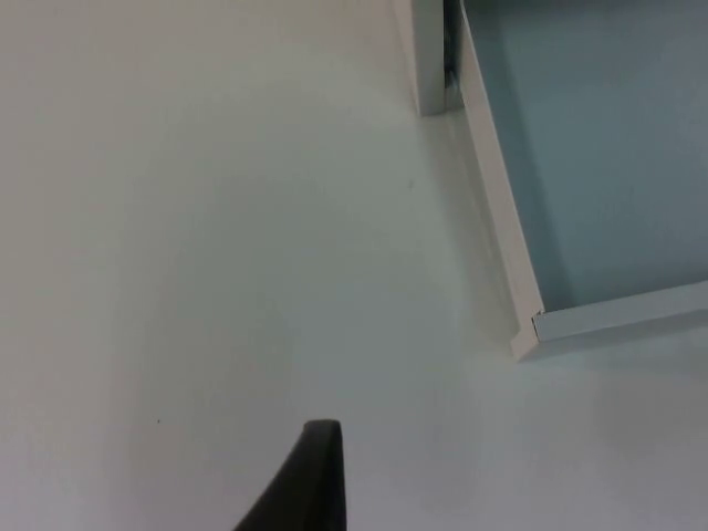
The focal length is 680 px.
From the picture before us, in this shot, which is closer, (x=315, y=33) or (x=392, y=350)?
(x=392, y=350)

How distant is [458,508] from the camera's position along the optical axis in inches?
12.92

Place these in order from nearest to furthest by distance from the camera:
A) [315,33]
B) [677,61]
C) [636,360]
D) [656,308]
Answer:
1. [656,308]
2. [636,360]
3. [677,61]
4. [315,33]

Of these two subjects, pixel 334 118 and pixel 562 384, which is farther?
pixel 334 118

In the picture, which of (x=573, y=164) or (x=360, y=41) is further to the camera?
(x=360, y=41)

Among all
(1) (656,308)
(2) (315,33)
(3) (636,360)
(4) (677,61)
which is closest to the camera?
(1) (656,308)

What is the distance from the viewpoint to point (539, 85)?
0.396 metres

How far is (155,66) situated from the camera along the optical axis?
45.3cm

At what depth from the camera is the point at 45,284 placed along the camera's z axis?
0.402 metres

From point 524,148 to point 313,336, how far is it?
0.527 feet

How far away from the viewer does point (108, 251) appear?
0.405m

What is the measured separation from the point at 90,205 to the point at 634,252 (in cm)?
31.7

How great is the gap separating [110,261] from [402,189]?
17.7 centimetres

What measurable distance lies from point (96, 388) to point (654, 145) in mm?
337

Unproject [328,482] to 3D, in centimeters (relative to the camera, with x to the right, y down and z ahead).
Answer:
(-0.4, 2.9, 9.5)

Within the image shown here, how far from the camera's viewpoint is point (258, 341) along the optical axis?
373 millimetres

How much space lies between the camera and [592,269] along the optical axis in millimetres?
361

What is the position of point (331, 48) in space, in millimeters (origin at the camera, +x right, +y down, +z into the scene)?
(-17, -148, 440)

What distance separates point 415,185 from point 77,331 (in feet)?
0.690

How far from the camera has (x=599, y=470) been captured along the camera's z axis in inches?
12.83

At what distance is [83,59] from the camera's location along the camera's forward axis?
0.464 m

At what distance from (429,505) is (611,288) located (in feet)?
0.476

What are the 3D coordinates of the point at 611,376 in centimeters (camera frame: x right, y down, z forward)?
(12.6, 4.9, 34.1)
